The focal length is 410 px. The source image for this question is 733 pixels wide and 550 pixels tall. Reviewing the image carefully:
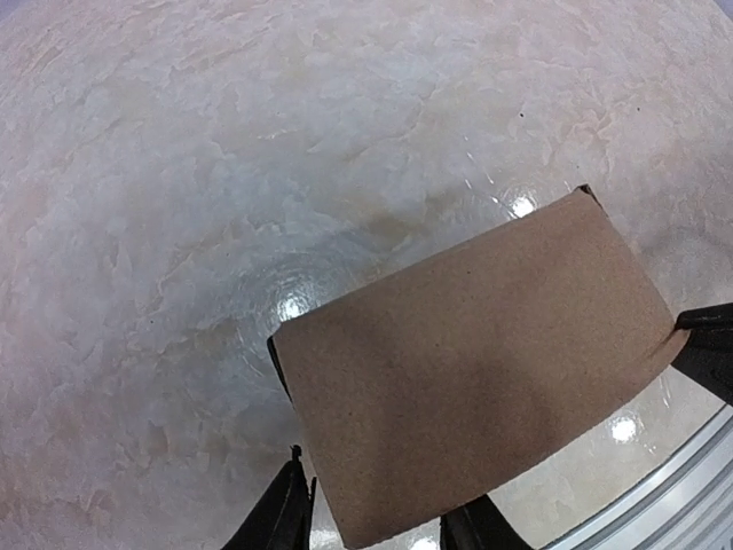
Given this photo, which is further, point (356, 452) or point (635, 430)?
point (635, 430)

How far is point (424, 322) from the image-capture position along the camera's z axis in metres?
0.097

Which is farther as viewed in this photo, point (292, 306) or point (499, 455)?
point (292, 306)

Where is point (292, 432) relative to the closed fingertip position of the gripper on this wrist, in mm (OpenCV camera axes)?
(-40, 29, 99)

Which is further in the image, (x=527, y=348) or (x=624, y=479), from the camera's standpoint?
(x=624, y=479)

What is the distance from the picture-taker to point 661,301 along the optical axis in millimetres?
95

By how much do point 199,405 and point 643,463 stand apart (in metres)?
0.257

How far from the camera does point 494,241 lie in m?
0.107

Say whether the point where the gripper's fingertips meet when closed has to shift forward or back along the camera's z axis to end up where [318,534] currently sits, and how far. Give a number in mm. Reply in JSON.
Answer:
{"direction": "forward", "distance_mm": 85}

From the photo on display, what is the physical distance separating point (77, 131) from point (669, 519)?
497mm

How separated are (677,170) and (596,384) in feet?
0.824

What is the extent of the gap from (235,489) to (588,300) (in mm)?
188

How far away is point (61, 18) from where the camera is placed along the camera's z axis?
0.284 metres

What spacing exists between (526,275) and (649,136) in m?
0.240

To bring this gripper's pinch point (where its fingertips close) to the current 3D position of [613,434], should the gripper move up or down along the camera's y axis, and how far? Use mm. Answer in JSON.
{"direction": "down", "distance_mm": 40}

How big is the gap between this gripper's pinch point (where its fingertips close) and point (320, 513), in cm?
11.6

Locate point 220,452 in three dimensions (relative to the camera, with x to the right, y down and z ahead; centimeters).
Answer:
(-7.8, 9.3, 19.0)

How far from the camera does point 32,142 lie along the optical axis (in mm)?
242

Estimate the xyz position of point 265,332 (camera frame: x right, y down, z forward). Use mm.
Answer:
(-54, 30, 206)

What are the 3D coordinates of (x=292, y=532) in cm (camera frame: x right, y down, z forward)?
(-1.6, 5.5, 7.3)

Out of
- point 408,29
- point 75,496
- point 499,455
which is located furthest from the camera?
point 408,29

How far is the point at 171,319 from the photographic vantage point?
0.207m

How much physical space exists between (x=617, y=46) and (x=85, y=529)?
535 mm

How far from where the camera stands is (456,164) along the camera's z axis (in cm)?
22.9

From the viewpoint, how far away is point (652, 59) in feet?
0.853

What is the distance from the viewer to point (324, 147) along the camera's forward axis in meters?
0.232

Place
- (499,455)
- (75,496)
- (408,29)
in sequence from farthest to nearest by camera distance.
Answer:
(408,29)
(75,496)
(499,455)
